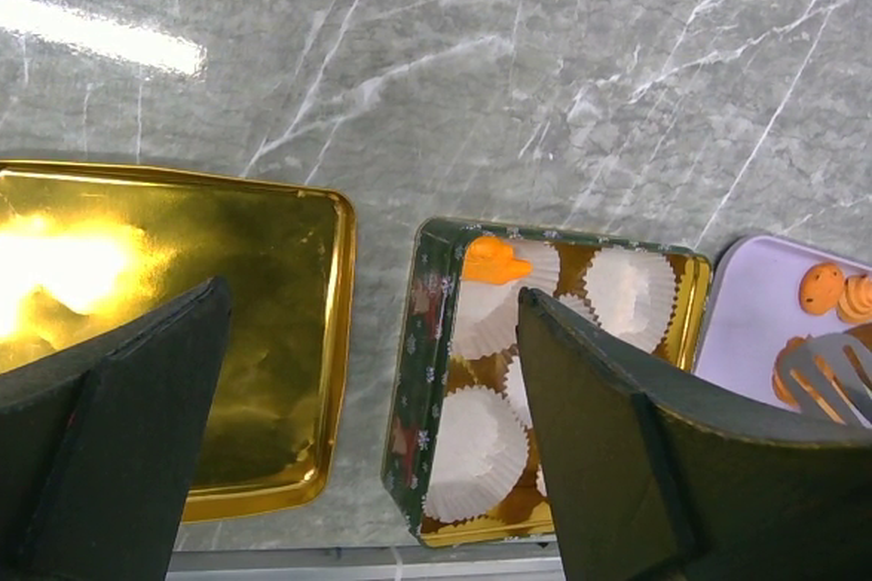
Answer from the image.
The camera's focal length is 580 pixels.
Prompt: How far ahead, along the approach direction, is the lilac tray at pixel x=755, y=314 from the gripper fingers?
Response: ~0.149 meters

Prompt: Looking at the image, is the lilac tray situated on the gripper's left or right?
Response: right

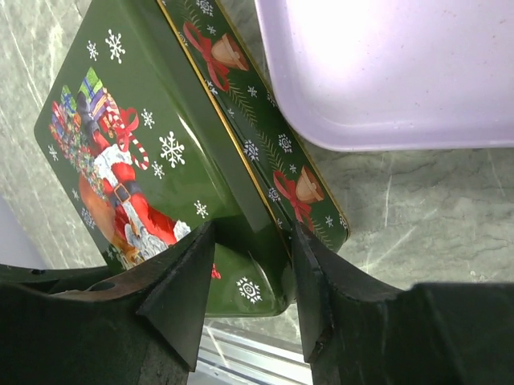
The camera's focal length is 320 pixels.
Prompt: How far ahead, along the approach direction, is the lilac plastic tray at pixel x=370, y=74 from the gripper fingers?
Response: ~0.050 meters

Prompt: Looking at the image, is the lilac plastic tray situated on the gripper's left or right?
Response: right

